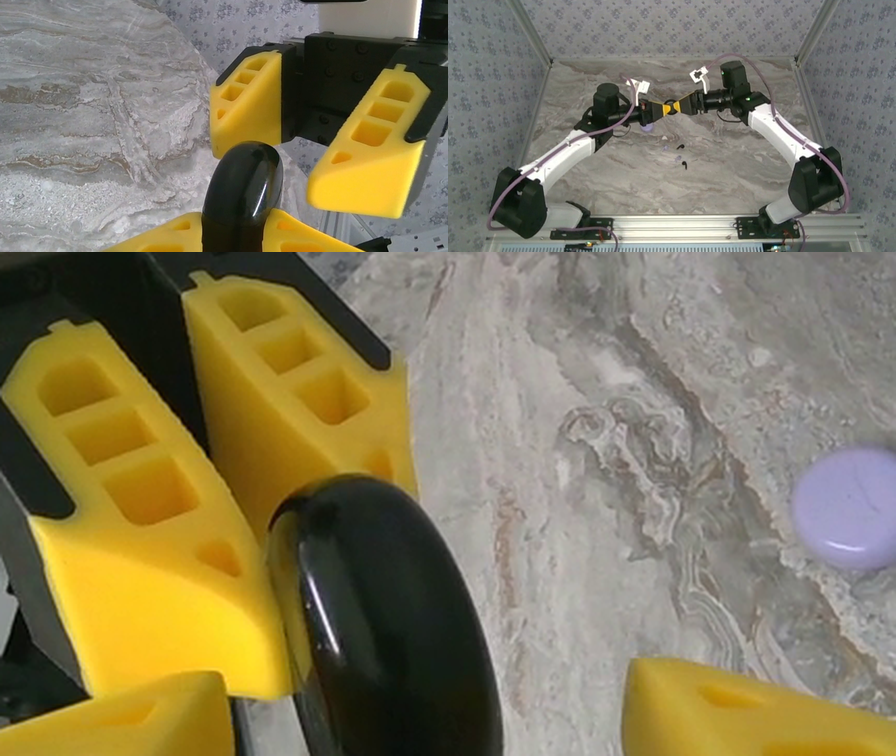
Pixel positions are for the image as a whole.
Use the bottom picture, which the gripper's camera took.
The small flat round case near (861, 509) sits 10.7 in from the gripper's fingertips.
